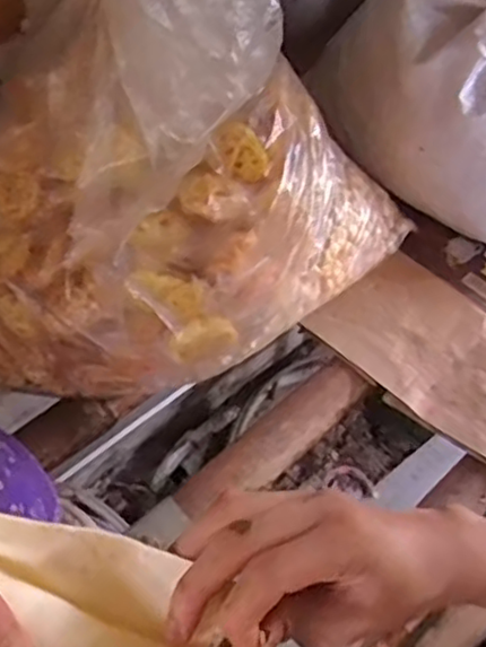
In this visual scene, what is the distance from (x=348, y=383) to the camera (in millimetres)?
748

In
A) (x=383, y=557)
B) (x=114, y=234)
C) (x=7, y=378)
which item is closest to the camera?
(x=383, y=557)

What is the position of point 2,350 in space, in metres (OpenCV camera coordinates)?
(-0.220, 0.023, 0.682)

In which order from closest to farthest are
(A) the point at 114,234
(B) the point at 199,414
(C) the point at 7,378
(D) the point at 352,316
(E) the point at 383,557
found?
(E) the point at 383,557 → (A) the point at 114,234 → (C) the point at 7,378 → (D) the point at 352,316 → (B) the point at 199,414

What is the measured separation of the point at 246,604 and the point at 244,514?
0.126 feet

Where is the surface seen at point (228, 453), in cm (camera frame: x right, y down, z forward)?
(-1.1, 12.2, 68.7)

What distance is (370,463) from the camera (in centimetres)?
170.3

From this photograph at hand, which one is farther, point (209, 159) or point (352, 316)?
point (352, 316)

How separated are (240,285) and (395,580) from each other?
0.967 feet

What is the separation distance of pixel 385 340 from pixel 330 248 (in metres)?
0.134

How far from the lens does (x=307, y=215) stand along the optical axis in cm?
62.5

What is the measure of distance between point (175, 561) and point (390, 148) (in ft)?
1.830

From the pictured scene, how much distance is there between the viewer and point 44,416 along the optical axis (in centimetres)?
74.5

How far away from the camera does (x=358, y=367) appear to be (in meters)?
0.748

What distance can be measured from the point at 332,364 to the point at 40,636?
48.9 cm

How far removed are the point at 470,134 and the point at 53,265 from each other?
0.430 metres

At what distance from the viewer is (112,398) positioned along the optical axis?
71.3 cm

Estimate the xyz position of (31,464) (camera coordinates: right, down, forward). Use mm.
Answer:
(-175, 117, 622)

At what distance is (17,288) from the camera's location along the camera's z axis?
0.602 m

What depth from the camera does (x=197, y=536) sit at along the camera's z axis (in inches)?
12.95

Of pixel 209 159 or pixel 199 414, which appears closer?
pixel 209 159

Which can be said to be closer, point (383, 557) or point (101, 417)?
point (383, 557)

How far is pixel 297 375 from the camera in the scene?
129.0 cm
